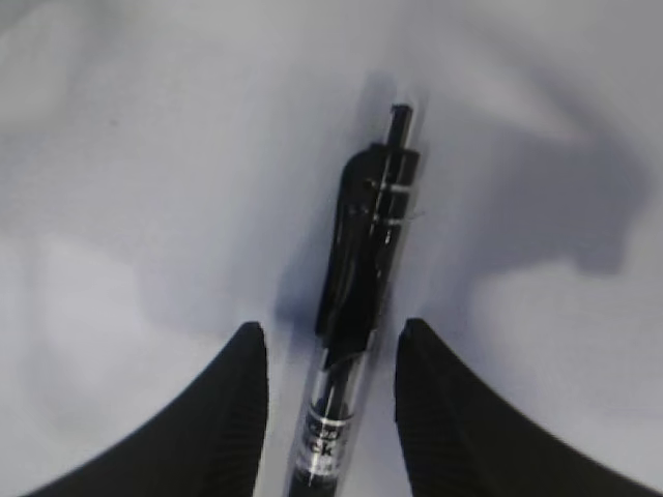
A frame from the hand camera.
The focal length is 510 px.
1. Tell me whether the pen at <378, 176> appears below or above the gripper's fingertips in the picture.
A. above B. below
A
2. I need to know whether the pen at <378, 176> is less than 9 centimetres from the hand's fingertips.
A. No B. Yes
B
